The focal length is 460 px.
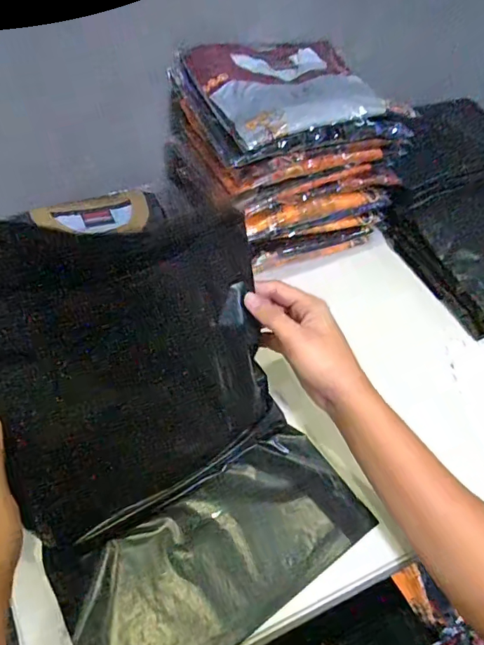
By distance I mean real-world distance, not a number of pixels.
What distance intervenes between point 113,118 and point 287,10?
0.976ft

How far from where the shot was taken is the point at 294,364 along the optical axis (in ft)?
1.33

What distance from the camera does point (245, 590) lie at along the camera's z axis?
1.366 ft

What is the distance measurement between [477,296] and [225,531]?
425 millimetres

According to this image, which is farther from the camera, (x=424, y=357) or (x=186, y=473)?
(x=424, y=357)

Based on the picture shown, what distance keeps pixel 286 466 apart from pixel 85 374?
22.8 cm

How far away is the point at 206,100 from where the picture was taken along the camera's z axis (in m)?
0.56

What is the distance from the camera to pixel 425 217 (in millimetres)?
634

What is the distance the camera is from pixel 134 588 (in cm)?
40.7

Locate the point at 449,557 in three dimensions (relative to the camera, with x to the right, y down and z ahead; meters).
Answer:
(0.169, 0.191, 0.371)

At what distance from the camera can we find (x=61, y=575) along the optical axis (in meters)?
0.41

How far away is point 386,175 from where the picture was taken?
631 millimetres

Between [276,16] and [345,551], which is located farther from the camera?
[276,16]

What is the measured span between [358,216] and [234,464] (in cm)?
39.4

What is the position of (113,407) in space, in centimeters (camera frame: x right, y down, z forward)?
(-13.0, 8.6, 46.0)

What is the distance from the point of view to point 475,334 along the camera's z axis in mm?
604

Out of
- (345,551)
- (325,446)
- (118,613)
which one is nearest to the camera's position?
(118,613)

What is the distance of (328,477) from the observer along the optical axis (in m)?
0.48

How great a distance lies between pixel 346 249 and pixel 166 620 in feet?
1.71

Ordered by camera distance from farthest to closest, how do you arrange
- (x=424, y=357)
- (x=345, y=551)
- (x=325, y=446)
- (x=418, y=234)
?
1. (x=418, y=234)
2. (x=424, y=357)
3. (x=325, y=446)
4. (x=345, y=551)

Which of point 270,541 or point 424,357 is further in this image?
point 424,357

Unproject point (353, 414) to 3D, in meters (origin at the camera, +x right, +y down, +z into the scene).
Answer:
(0.098, 0.081, 0.400)

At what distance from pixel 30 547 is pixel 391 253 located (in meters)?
0.58
